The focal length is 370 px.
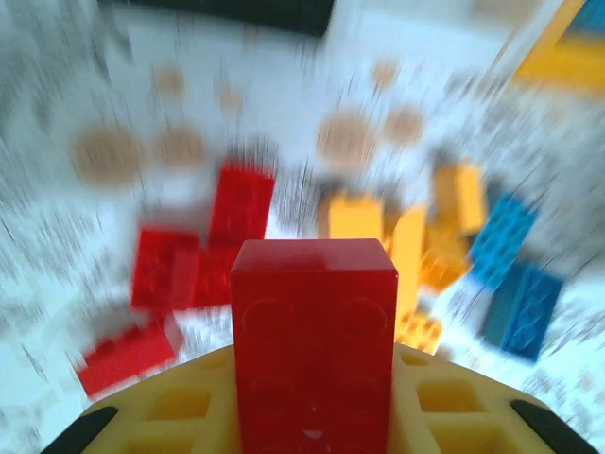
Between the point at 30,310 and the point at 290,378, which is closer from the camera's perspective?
the point at 290,378

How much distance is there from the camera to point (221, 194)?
0.209m

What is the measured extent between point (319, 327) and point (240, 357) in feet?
0.055

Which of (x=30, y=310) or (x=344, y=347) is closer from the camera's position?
(x=344, y=347)

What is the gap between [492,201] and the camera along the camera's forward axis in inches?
9.81

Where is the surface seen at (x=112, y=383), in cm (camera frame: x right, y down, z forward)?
(-10.1, 8.2, 19.1)

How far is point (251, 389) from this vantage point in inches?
2.87

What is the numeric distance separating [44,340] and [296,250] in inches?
8.23

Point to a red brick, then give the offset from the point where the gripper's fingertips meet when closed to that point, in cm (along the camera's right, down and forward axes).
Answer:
(315, 350), offset (0.0, -1.0, -2.2)

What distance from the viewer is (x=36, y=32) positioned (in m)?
0.210

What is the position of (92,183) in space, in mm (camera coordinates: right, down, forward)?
(-126, -26, 216)

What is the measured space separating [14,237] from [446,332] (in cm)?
28.0

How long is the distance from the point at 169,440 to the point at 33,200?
212mm

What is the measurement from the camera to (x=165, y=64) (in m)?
0.222

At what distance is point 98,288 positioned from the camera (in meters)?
0.218

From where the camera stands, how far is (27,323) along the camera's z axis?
0.693 ft

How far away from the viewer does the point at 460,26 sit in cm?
20.8

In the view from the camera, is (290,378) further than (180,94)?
No
